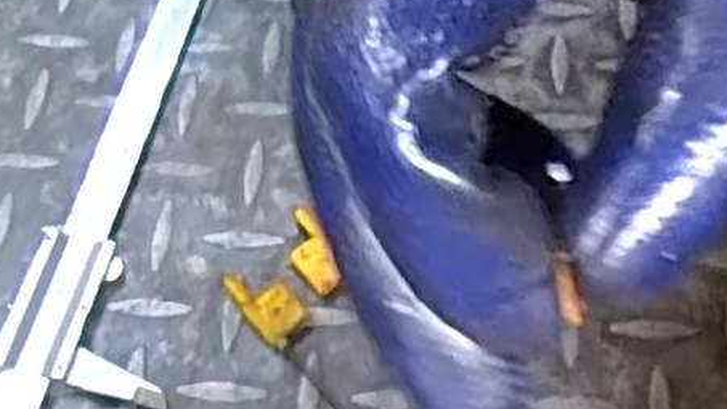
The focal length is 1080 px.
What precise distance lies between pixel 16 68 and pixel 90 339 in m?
0.128

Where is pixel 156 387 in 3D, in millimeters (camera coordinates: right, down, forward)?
(-70, 61, 362)

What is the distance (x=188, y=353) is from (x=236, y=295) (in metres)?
0.027

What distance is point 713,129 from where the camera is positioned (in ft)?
0.553

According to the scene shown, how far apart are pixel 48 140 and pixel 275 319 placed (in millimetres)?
117

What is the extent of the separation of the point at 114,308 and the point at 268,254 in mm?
59

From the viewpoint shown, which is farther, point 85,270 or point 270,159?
point 270,159

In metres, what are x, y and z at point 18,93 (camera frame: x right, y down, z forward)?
(-0.137, -0.044, 0.424)

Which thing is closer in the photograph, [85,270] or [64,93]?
[85,270]

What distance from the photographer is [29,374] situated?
0.358m

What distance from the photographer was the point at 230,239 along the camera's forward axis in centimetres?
39.7

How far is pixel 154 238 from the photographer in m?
0.392

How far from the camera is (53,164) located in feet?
1.334

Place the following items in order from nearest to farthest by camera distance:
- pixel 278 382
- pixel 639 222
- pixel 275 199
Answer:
pixel 639 222
pixel 278 382
pixel 275 199

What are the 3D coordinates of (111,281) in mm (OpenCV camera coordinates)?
(-89, 27, 379)

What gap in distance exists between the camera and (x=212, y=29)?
17.33 inches

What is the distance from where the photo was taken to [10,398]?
0.353 metres

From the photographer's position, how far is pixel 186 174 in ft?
1.342

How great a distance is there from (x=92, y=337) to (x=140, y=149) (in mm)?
78

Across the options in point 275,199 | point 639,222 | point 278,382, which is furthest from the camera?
point 275,199

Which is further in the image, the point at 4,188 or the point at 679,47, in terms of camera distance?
the point at 4,188

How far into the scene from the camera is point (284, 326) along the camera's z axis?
0.377 meters

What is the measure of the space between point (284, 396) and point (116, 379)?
0.057m
